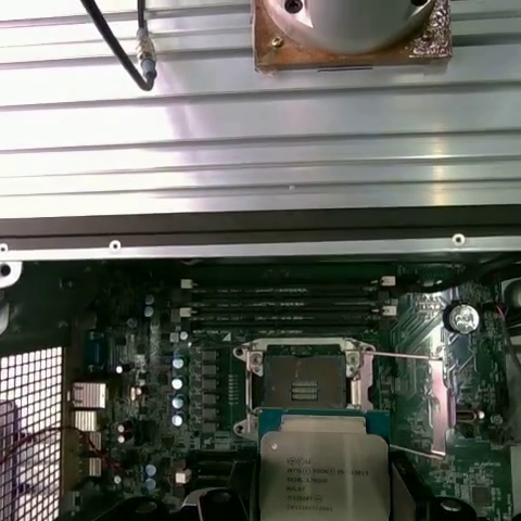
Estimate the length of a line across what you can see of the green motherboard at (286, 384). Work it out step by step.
True size ≈ 30.2 cm
Edges: (78, 375), (506, 394)
Apparent size = √((506 - 78)² + (394 - 375)²) = 428 px
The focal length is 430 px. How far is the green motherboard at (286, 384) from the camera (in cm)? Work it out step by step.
Depth = focal length × true size / apparent size = 430 × 30.2 / 428 = 30.3 cm
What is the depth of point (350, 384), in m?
0.30
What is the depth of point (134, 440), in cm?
31.1
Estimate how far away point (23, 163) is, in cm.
34.3
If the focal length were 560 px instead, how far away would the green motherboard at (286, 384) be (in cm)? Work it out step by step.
Depth = focal length × true size / apparent size = 560 × 30.2 / 428 = 39.5 cm
